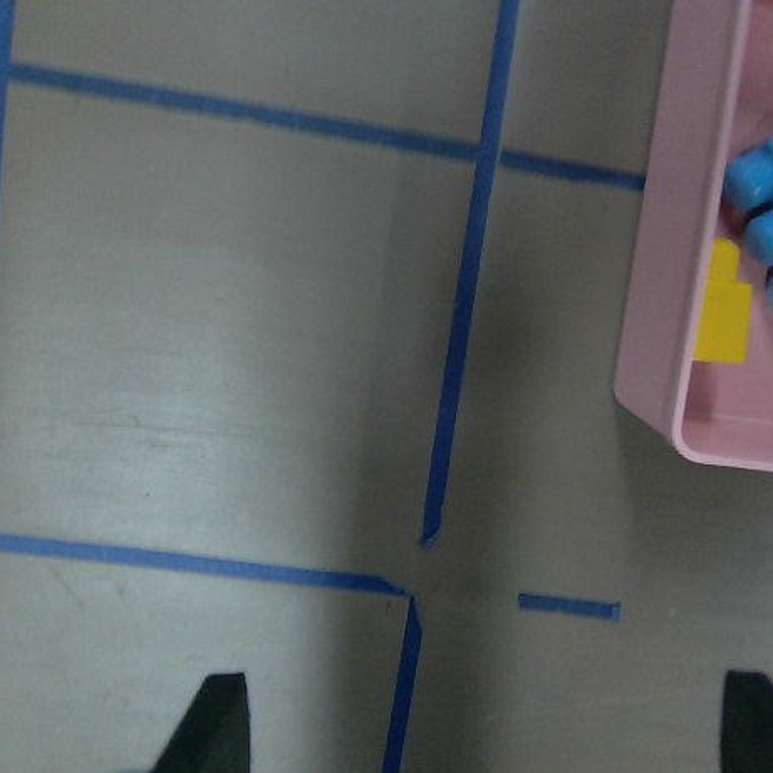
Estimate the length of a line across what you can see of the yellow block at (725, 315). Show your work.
Actual span ~ 5.5 cm
Edges: (719, 360), (735, 244)
Apparent span = sqrt((735 - 719)**2 + (360 - 244)**2) = 117 px
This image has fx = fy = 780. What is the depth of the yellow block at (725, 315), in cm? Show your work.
Depth = focal length * actual span / apparent span = 780 * 5.5 / 117 = 36.7 cm
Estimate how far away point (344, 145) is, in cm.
39.3
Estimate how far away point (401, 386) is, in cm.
41.5
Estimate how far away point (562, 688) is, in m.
0.45
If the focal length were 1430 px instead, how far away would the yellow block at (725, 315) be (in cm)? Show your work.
Depth = focal length * actual span / apparent span = 1430 * 5.5 / 117 = 67.2 cm
